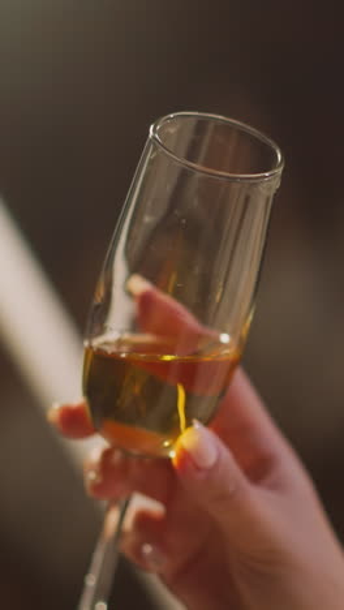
i need the depth for the glass rim @ (214,171)
Options: 1521 mm | 408 mm | 787 mm | 2937 mm
Answer:
408 mm
What's the range from the camera to point (219,253)?
Options: 216 mm | 416 mm
Answer:
416 mm
the depth at point (143,403)?
Options: 418 mm | 819 mm | 213 mm | 109 mm
Answer:
418 mm
please estimate depth for point (218,132)
Options: 260 mm | 1252 mm | 439 mm | 741 mm
Answer:
439 mm
Give me the depth of point (229,210).
Options: 413 mm | 880 mm
Answer:
413 mm
